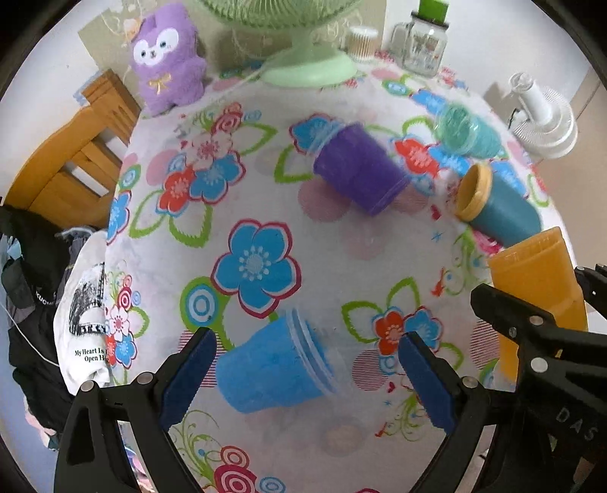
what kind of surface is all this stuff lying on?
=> Table with a floral cloth
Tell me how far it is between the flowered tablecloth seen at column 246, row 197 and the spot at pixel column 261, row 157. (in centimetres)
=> 5.9 centimetres
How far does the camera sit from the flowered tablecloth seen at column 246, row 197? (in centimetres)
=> 23.8 centimetres
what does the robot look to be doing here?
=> Picking up a cup
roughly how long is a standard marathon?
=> About 42 km
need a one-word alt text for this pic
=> Cups
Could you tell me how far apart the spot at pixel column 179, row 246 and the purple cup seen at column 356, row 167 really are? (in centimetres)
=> 19.5 centimetres
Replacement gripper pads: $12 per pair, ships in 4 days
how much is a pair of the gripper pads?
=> A pair of gripper pads costs $12.
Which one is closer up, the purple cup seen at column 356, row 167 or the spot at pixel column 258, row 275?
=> the purple cup seen at column 356, row 167
